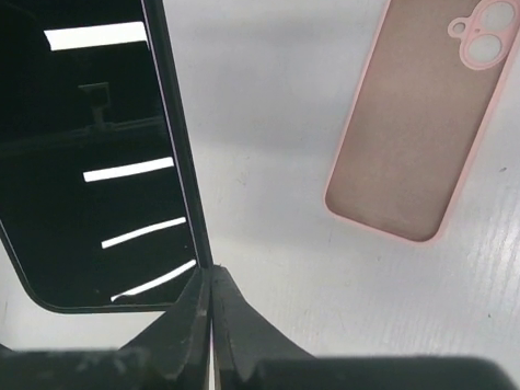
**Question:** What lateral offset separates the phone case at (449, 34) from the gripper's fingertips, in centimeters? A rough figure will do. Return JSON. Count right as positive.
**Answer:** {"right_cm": 14}

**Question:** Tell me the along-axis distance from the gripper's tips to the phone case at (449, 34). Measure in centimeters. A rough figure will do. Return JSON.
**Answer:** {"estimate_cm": 16}

